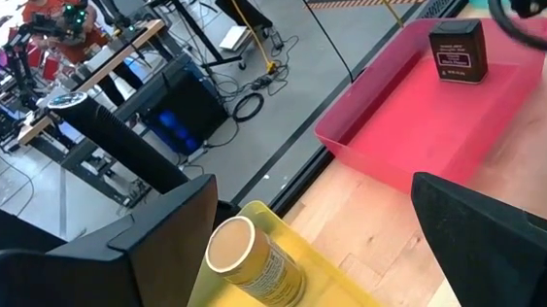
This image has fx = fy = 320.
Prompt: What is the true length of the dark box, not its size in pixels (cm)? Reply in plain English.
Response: The span of the dark box along its longest direction is 8.6 centimetres.

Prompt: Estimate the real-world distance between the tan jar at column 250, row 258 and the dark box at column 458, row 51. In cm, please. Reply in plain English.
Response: The tan jar and the dark box sit about 36.4 centimetres from each other.

